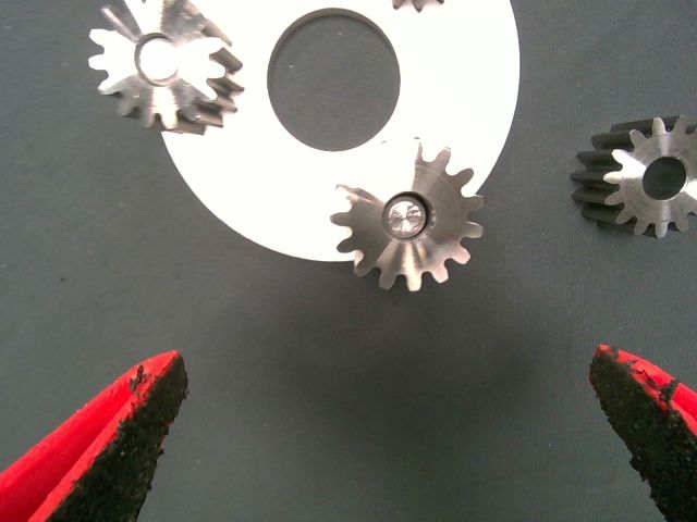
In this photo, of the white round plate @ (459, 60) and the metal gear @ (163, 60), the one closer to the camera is the metal gear.
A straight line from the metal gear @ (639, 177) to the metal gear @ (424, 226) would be 8.3cm long.
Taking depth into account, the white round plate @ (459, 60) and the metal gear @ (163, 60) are 10.5cm apart.
